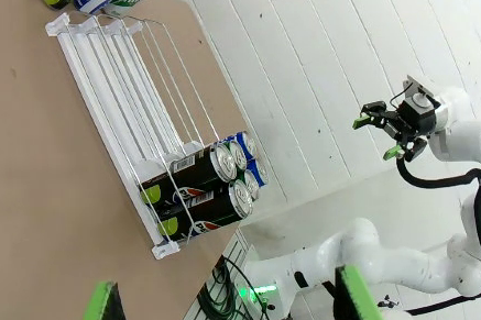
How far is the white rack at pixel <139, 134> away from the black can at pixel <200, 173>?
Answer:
0.159 m
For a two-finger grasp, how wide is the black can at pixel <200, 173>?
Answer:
0.054 m
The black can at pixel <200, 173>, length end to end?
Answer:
0.142 m
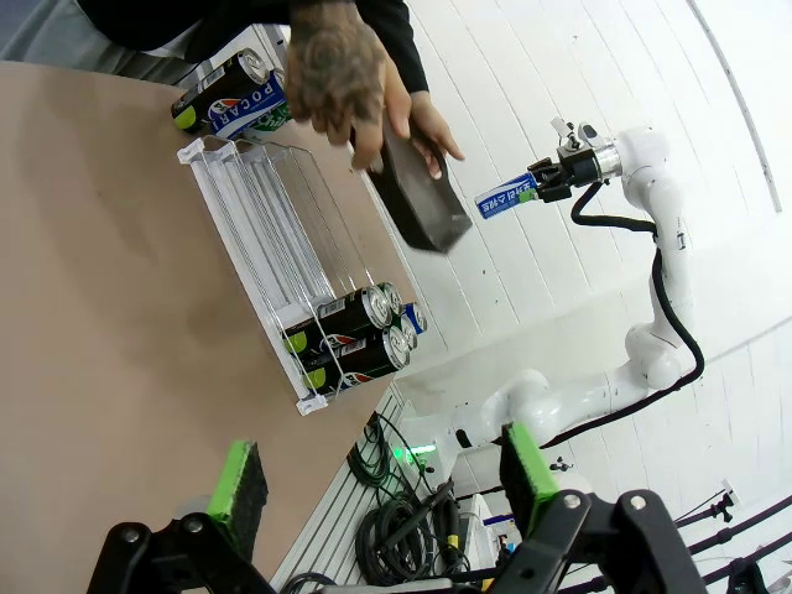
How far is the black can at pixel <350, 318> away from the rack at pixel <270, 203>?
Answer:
0.265 m
